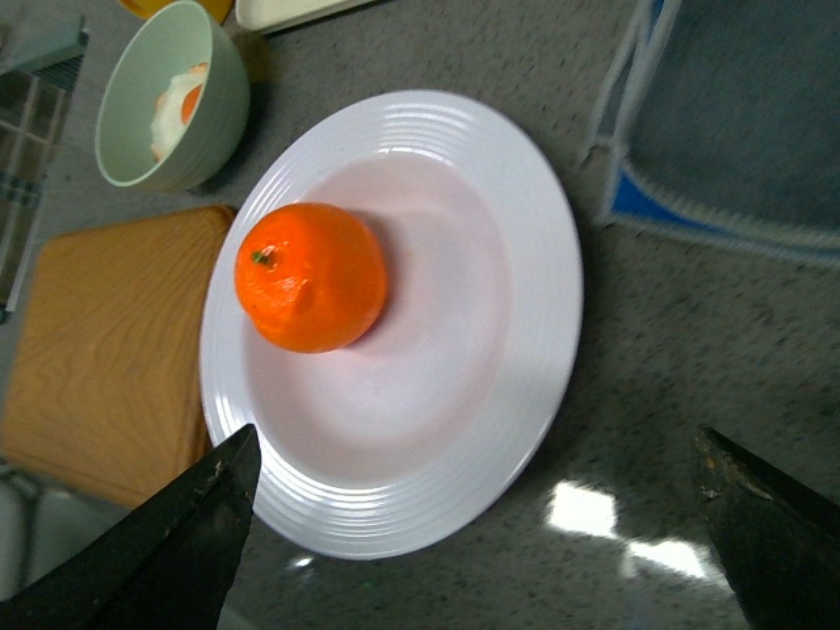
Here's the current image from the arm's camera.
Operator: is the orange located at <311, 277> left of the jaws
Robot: yes
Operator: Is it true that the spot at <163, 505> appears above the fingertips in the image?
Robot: No.
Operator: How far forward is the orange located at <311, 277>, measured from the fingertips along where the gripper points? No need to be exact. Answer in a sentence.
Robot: Along the gripper's pointing direction, the orange located at <311, 277> lies ahead of the fingertips by 13 cm.
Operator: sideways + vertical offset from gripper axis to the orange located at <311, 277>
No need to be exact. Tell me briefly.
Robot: It's 6 cm left and 3 cm down.
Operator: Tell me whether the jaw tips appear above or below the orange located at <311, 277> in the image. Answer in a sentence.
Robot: In the image, the jaw tips are below the orange located at <311, 277>.
